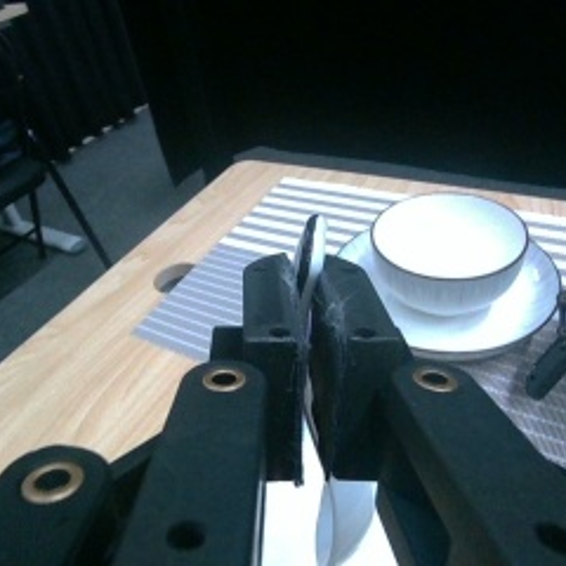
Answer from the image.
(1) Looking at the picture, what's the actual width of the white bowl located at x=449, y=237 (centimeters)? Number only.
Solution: 10.6
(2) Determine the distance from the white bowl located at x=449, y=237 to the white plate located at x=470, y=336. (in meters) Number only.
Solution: 0.089
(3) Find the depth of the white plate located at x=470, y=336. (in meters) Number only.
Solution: 0.395
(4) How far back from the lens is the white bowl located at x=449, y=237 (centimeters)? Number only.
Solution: 43.3
